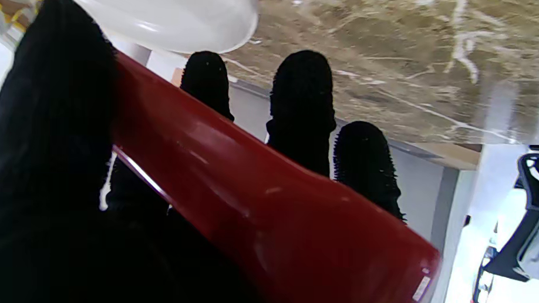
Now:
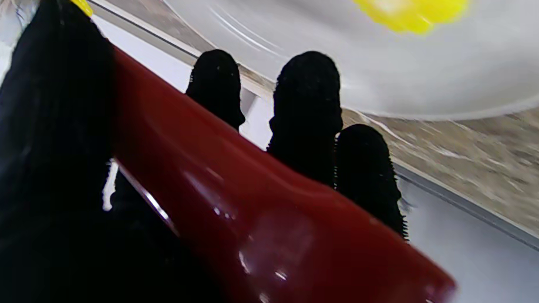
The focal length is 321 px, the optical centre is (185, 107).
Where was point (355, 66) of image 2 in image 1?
[168, 17]
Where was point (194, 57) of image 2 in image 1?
hidden
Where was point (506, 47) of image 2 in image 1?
out of view
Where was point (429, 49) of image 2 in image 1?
[199, 0]
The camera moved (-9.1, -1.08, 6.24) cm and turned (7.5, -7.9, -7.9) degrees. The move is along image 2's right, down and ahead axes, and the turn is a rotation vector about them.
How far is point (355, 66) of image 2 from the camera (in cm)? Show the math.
Match in image 1: (168, 17)
Lens distortion: small
Corrected for the turn = (168, 17) rotated by (-7.5, 7.9, 7.9) degrees = (222, 62)
Parallax in x = 222 - 355 = -133 px
Pixels from centre = 222 - 185 = 37 px
Depth = (focal length * move right - pixels from centre * move ahead) / parallax = (321 * (-9.1) - 37 * 6.24) / (-133) = (-2921.1 - 230.88) / (-133) = -3151.98 / (-133) = 23.7 cm
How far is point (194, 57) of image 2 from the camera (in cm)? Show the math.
Match in image 1: hidden, so can't triangulate
Estimated depth ~ 49.6 cm
